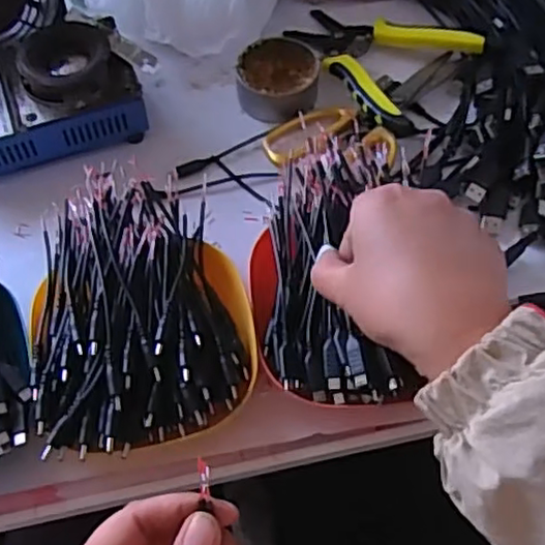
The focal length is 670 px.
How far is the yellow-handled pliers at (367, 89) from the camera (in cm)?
52.6
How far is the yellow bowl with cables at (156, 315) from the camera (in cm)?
41.7
